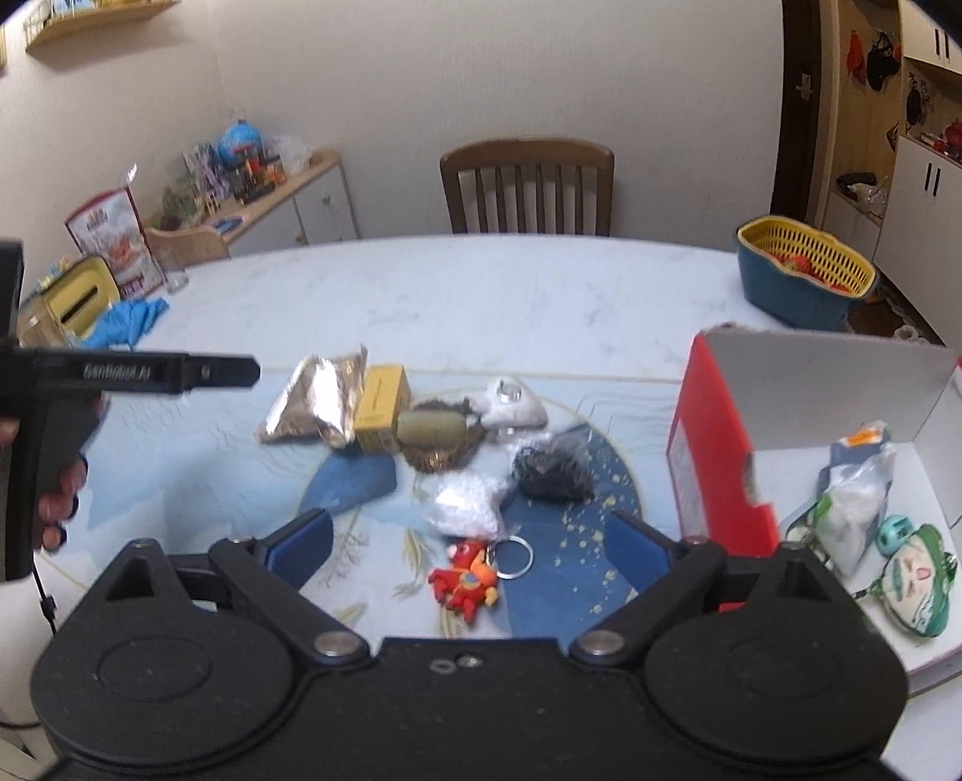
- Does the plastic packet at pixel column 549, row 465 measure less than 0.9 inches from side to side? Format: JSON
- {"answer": false}
